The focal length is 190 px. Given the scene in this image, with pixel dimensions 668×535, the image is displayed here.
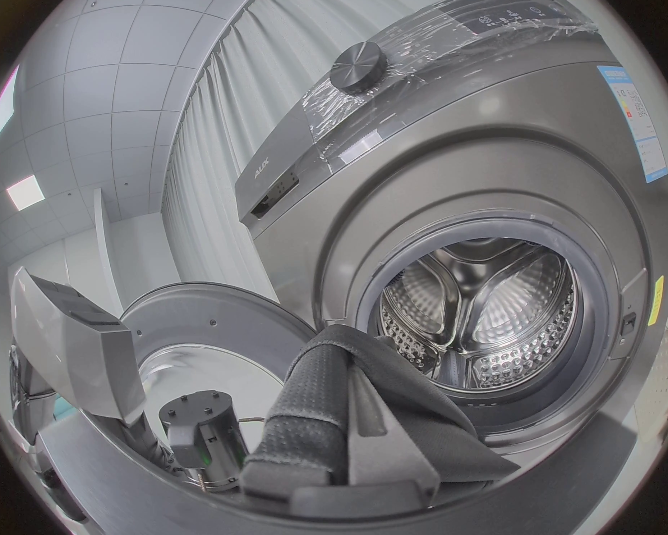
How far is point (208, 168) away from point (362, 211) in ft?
5.879

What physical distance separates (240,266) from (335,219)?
4.316 feet

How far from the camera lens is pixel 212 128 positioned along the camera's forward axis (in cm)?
117.2

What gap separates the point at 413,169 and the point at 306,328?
242 millimetres

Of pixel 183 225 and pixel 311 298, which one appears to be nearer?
pixel 311 298

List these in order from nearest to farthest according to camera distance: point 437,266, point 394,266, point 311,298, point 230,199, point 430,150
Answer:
point 430,150 < point 394,266 < point 311,298 < point 437,266 < point 230,199

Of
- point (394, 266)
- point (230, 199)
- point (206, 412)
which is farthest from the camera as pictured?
point (230, 199)

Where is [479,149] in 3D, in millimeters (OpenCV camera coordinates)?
(119, -97, 112)

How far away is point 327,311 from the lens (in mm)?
281

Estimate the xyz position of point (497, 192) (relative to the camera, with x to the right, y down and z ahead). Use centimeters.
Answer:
(13.7, -6.3, 11.9)

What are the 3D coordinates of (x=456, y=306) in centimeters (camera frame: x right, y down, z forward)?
(31.8, 10.2, 42.6)

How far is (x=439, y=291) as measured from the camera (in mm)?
443

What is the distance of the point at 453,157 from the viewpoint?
0.127 metres

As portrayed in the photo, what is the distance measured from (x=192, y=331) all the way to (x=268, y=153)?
0.276m

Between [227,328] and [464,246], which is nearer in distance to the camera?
[227,328]

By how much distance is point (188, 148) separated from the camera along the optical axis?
1.601m

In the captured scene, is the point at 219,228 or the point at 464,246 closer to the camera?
the point at 464,246

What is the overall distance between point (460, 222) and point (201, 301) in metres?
0.309

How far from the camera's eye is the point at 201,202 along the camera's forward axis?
1567 millimetres

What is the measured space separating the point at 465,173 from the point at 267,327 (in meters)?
0.279

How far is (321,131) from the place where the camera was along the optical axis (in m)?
0.172

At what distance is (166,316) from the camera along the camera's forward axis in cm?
20.1

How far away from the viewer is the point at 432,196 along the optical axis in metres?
0.152
